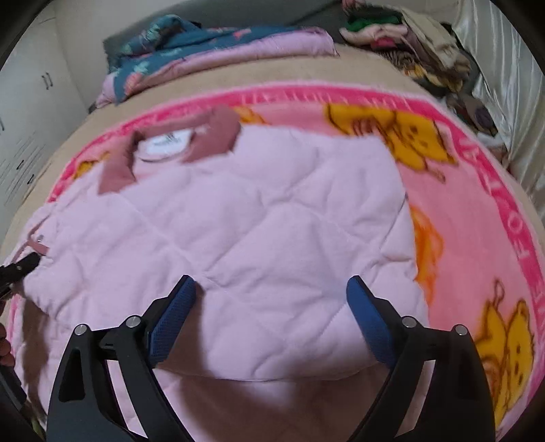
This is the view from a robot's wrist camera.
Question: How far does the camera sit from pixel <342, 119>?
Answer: 28.8cm from the camera.

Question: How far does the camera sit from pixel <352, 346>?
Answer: 9.0cm from the camera.

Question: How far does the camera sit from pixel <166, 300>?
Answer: 8.7cm from the camera.

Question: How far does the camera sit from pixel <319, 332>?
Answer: 9.7cm from the camera.

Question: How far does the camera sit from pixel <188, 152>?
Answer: 23.4cm from the camera.

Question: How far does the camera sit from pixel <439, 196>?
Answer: 19.0cm from the camera.

